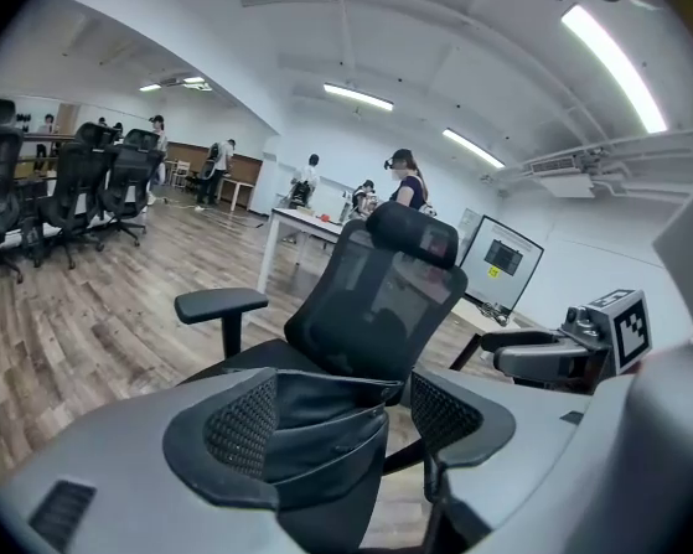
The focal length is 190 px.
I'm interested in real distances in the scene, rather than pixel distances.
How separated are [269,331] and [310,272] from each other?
1362 mm

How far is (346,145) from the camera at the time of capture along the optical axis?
387.3 centimetres

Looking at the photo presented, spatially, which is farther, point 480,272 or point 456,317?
point 480,272

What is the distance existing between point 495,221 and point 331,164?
4164mm

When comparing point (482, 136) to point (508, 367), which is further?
point (482, 136)

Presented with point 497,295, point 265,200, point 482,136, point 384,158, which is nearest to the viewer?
point 497,295

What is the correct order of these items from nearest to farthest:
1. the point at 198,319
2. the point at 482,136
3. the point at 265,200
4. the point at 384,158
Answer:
1. the point at 198,319
2. the point at 482,136
3. the point at 384,158
4. the point at 265,200

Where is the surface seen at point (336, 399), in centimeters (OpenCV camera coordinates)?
(-1.7, 21.0, 28.6)

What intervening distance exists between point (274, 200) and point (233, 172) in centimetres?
146.0

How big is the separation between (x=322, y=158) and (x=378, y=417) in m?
4.91

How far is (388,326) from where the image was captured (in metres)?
0.62

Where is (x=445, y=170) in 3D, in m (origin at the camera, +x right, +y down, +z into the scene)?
(2.389, -2.567, 3.816)

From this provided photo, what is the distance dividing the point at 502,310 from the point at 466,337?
1.88 metres

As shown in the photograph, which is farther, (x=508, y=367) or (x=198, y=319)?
(x=198, y=319)

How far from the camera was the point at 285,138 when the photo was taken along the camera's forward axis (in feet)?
12.81

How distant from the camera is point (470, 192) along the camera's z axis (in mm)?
3923

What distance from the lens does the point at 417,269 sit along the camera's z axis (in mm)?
663

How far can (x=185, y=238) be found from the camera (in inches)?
74.11

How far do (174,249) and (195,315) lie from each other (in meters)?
2.04

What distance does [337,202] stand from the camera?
5.695ft

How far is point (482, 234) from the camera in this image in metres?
0.91

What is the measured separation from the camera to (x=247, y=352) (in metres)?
0.50

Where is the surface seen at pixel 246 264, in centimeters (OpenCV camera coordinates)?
(-115.2, -14.0, 199.0)
